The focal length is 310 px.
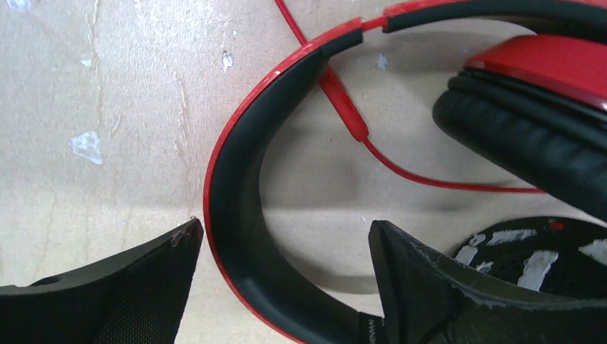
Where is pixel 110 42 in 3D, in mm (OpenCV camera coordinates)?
(-89, -59, 137)

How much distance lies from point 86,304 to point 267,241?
4.29 inches

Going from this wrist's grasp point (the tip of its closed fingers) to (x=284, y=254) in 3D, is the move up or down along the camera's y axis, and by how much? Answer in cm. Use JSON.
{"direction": "down", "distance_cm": 2.2}

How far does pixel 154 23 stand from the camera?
0.134 metres

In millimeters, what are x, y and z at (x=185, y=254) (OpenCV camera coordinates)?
(-48, 31, 119)

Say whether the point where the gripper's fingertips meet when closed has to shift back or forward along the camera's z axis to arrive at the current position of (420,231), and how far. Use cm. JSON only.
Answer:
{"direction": "forward", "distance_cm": 3.1}

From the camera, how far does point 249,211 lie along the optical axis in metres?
0.157

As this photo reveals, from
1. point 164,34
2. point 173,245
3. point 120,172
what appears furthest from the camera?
point 120,172

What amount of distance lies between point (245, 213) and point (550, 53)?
131 mm

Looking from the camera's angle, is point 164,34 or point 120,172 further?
point 120,172

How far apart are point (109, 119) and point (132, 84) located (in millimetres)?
22

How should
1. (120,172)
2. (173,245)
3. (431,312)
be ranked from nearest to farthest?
(431,312)
(173,245)
(120,172)

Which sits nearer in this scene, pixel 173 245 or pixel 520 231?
pixel 173 245

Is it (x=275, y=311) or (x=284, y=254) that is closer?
(x=275, y=311)

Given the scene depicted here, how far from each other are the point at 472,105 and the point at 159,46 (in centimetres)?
13.1

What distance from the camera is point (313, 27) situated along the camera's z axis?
0.136 m

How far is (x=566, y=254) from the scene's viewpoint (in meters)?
0.145

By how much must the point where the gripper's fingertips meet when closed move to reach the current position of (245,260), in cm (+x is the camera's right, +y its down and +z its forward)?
(-2.3, 1.7, 0.3)

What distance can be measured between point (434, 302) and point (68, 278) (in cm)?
9.1

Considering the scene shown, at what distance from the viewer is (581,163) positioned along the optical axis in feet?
0.264

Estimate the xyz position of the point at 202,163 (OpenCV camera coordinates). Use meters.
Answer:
(-0.055, -0.006, 0.161)

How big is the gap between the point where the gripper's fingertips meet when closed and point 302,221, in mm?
28

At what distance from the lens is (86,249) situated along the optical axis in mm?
182

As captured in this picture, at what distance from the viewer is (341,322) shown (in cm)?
17.2

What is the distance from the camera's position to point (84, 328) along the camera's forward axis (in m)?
0.066

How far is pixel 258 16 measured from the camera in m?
0.134

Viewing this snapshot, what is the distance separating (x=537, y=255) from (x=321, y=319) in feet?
0.374
